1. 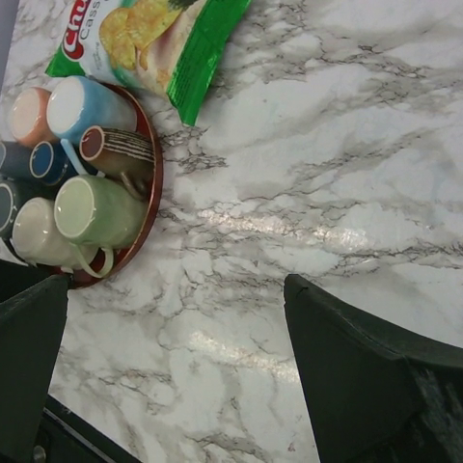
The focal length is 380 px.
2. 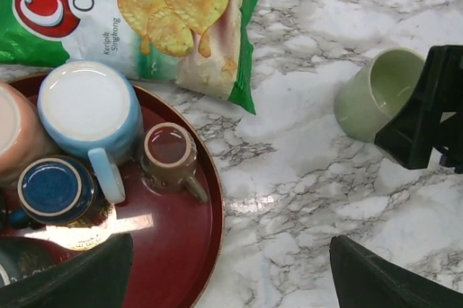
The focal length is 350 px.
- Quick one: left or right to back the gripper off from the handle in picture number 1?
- right
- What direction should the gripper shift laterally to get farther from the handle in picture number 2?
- right
